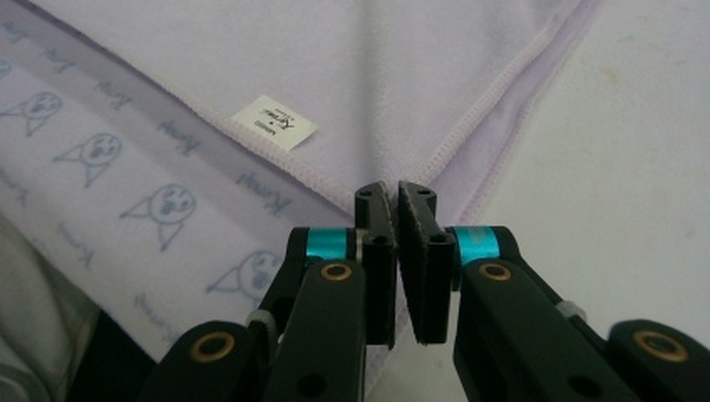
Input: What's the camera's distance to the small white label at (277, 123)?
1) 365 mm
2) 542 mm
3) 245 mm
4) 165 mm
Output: 4
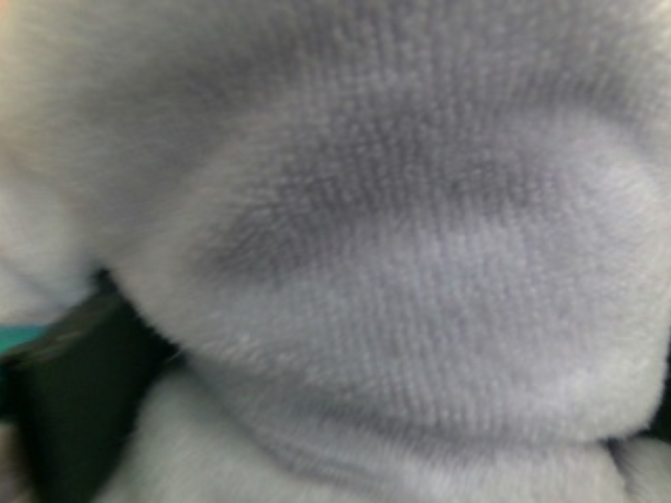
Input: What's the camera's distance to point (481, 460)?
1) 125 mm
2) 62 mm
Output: 2
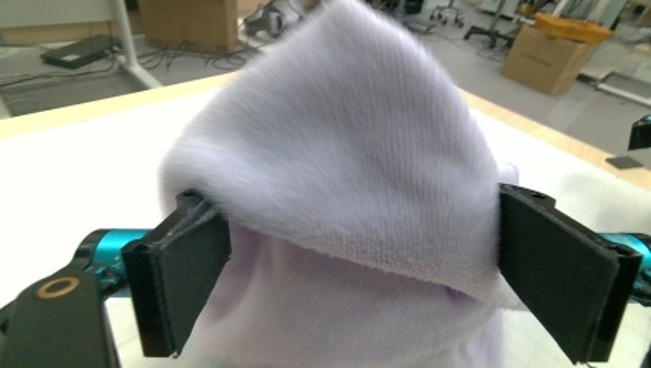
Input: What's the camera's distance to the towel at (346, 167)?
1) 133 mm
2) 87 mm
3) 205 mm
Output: 2
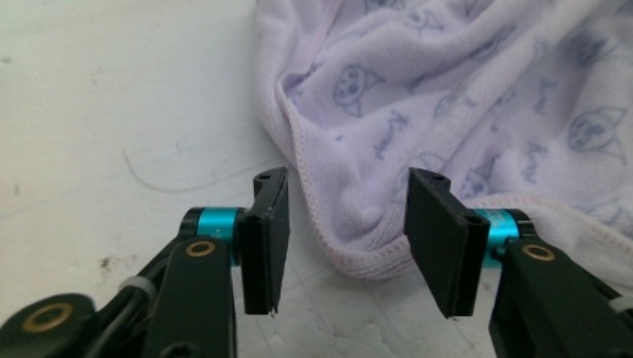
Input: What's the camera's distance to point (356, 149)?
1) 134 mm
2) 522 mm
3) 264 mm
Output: 1
